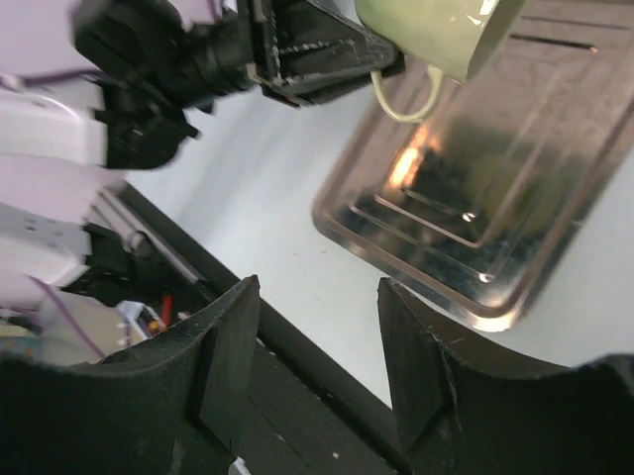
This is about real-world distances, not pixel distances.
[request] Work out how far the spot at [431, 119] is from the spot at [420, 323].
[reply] 377 millimetres
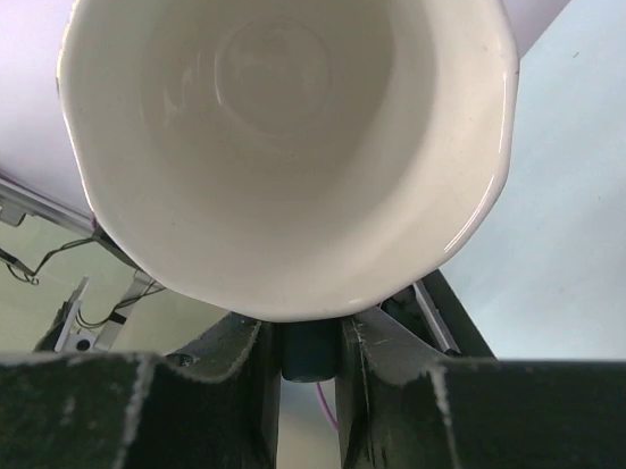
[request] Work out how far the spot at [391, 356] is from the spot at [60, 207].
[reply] 811 millimetres
